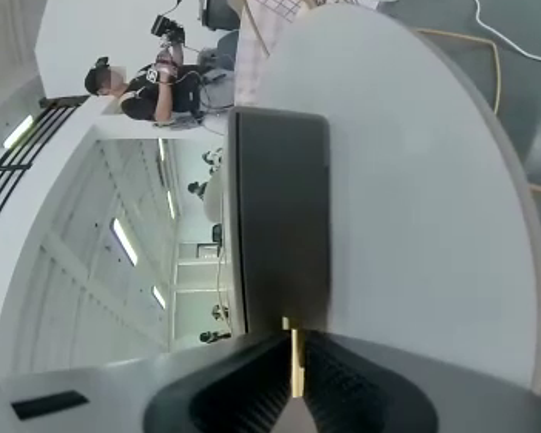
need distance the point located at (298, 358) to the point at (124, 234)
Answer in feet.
13.1 ft
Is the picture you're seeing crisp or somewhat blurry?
Somewhat blurry
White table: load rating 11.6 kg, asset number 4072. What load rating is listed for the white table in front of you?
The white table's listed load rating is 11.6 kg.
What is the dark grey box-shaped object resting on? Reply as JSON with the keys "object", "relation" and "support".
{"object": "dark grey box", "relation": "on", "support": "white table"}
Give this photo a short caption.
Gripper at a dark box
